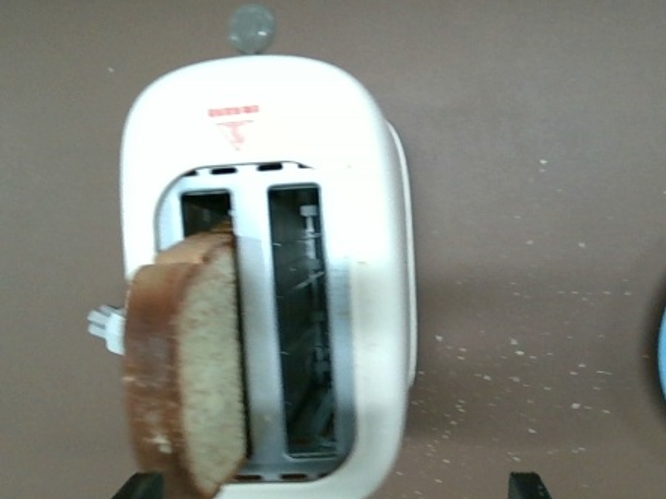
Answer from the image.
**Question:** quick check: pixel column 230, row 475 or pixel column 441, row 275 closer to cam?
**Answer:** pixel column 230, row 475

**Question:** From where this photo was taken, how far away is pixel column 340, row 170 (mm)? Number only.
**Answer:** 260

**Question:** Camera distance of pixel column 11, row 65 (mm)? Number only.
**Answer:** 453

